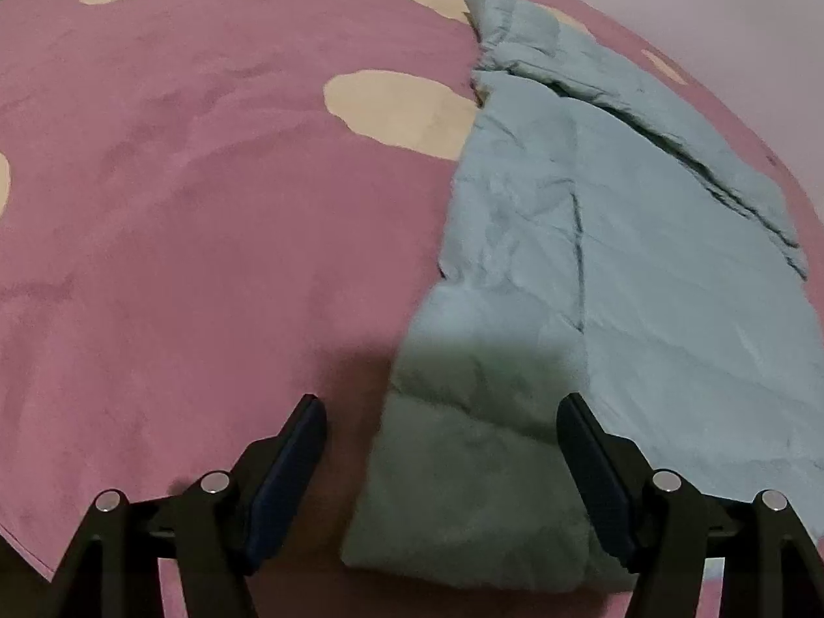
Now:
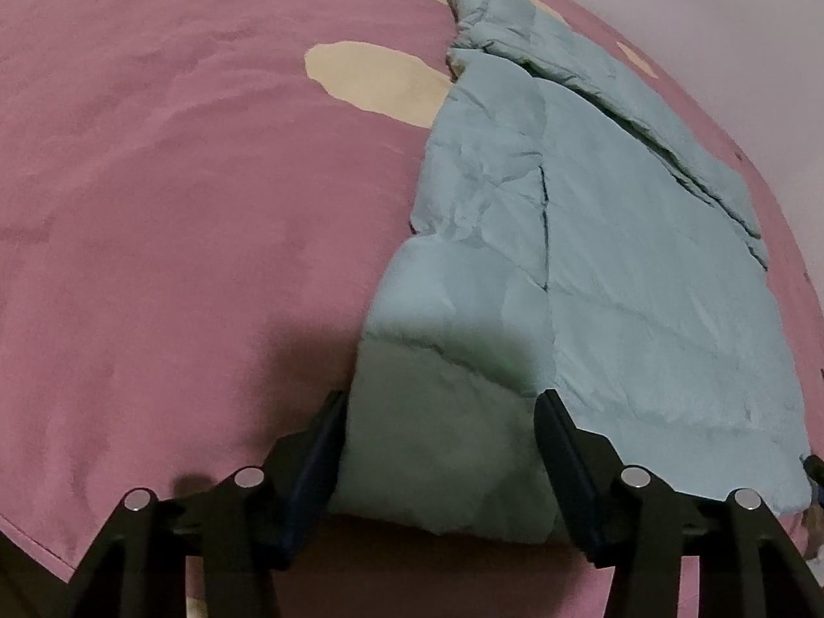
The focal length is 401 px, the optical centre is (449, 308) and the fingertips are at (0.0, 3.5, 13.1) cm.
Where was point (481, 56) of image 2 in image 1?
[506, 78]
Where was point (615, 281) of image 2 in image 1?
[655, 315]
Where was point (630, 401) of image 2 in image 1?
[671, 446]
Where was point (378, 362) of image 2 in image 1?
[403, 423]
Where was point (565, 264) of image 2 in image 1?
[602, 302]
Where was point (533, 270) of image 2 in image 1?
[567, 310]
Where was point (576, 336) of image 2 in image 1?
[615, 382]
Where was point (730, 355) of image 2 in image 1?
[773, 382]
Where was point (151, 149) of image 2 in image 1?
[172, 197]
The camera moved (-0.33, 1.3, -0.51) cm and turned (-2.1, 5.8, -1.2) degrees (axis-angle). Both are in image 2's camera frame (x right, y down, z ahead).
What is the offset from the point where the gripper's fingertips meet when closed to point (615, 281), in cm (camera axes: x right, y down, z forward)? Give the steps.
Same point in image 1: (655, 315)
Lens distortion: too large to triangulate
Depth ~ 19.6 cm
Right of the camera ~ 8.7 cm
Down from the camera ~ -1.4 cm
Offset = (right, down, depth) - fingertips = (8.7, -1.4, 19.6) - (0.0, 3.5, 13.1) = (8.7, -4.9, 6.5) cm
Between the fingers? no
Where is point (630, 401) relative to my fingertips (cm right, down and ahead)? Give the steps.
Same point in image 1: (671, 446)
Lens distortion: too large to triangulate
Depth ~ 16.1 cm
Right of the camera ~ 8.0 cm
Down from the camera ~ 4.1 cm
Offset = (right, down, depth) - fingertips = (8.0, 4.1, 16.1) - (0.0, 3.5, 13.1) = (8.0, 0.6, 3.0) cm
Between the fingers? no
